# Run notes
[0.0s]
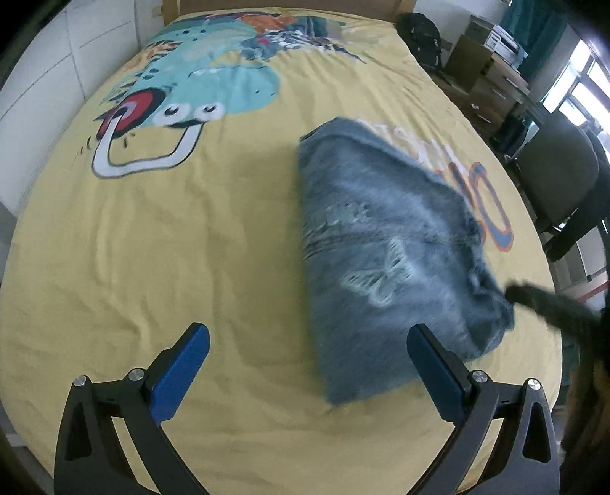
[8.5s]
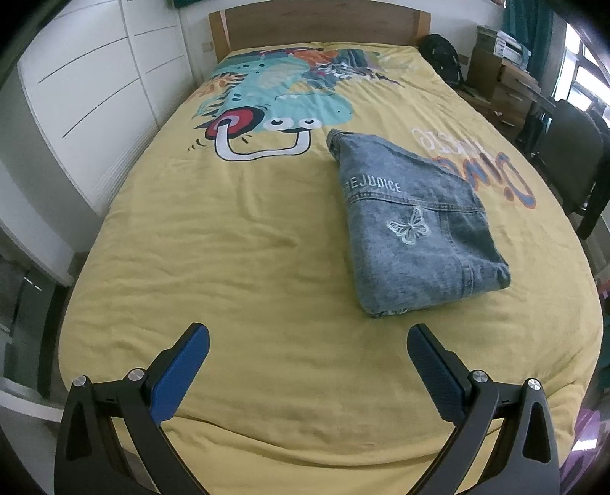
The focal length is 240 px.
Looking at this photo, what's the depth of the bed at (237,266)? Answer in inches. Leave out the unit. 13.7
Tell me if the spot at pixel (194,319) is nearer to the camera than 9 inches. no
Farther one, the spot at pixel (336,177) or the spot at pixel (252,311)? spot at pixel (336,177)
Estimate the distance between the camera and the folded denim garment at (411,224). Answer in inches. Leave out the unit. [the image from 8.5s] 12.1
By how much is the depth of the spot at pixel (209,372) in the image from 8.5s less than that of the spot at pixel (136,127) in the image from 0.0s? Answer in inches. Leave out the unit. 2.4
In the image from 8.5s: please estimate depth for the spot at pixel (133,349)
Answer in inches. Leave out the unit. 11.0
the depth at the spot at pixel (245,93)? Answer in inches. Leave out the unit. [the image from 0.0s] 16.0
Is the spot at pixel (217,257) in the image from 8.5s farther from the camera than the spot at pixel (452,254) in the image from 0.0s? yes
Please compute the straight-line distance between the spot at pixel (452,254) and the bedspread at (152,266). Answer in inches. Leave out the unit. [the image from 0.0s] 14.4
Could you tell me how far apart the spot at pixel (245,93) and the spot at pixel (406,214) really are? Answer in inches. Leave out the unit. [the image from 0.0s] 16.7
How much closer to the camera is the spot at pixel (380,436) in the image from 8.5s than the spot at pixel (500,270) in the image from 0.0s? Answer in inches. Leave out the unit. 3.9
